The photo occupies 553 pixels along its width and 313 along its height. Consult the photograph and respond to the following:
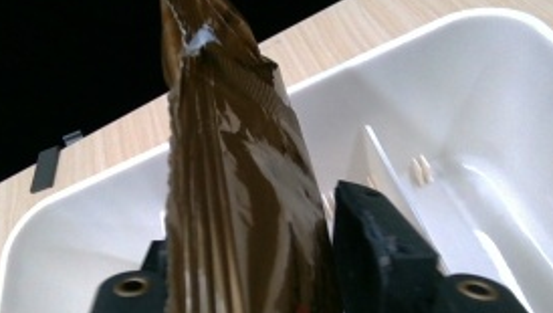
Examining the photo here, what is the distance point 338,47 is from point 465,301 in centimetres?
28.4

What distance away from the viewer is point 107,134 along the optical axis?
36.4 cm

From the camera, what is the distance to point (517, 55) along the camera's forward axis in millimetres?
178

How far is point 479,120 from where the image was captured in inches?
8.46

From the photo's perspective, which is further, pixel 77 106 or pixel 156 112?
pixel 77 106

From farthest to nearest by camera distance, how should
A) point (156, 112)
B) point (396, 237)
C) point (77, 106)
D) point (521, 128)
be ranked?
point (77, 106)
point (156, 112)
point (521, 128)
point (396, 237)

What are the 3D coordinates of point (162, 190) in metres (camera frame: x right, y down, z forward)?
(-0.056, 0.017, 0.208)

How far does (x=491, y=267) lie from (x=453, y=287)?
0.158m

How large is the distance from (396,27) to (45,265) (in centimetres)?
27.5

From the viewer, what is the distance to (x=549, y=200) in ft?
0.644

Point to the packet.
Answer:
(243, 174)

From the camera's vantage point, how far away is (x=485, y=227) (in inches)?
8.71

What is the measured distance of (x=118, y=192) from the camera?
20.2 cm

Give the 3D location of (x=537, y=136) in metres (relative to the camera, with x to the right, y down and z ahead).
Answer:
(0.104, -0.008, 0.187)

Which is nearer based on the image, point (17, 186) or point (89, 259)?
point (89, 259)

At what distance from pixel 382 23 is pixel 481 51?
157 millimetres

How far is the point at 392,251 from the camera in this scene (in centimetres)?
7.4

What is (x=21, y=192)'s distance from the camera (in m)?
0.357
